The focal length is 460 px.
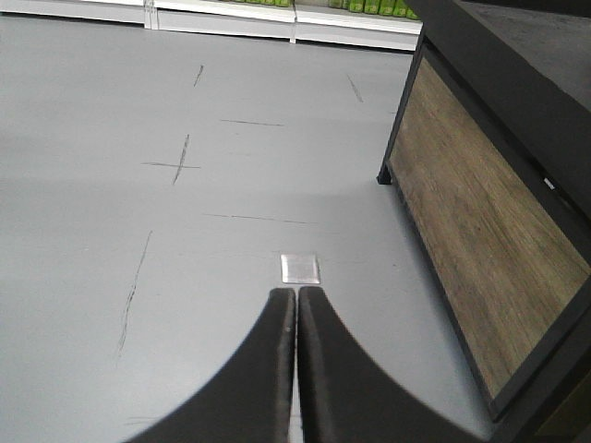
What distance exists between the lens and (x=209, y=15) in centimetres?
296.8

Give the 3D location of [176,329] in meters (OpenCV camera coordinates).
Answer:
(-0.253, 0.267, 0.996)

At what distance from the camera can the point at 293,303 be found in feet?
0.344

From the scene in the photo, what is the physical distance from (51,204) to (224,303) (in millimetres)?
814

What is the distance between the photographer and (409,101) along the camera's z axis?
5.175ft

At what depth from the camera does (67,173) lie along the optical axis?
165.0cm

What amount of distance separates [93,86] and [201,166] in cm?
86.6

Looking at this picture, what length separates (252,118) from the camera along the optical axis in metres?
2.152

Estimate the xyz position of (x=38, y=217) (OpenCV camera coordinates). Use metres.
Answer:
(-0.803, 0.032, 1.450)

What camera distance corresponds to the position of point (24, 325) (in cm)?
113.8

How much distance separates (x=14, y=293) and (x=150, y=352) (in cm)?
50.1

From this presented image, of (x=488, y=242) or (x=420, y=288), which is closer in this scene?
(x=488, y=242)

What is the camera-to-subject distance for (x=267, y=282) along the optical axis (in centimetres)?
110.0

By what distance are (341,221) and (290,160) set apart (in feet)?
1.397

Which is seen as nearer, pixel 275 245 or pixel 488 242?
pixel 488 242

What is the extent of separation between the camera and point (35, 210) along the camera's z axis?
4.828ft

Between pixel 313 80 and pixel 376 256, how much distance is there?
1452 mm

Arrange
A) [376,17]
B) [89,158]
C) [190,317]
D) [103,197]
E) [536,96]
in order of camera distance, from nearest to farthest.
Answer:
[536,96]
[190,317]
[103,197]
[89,158]
[376,17]

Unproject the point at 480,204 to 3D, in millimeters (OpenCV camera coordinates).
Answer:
(440, -6, 1078)

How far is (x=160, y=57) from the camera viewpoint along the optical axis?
2622mm

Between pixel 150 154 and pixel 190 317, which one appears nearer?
pixel 190 317

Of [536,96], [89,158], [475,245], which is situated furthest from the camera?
[89,158]

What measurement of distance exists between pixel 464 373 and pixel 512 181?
0.522m
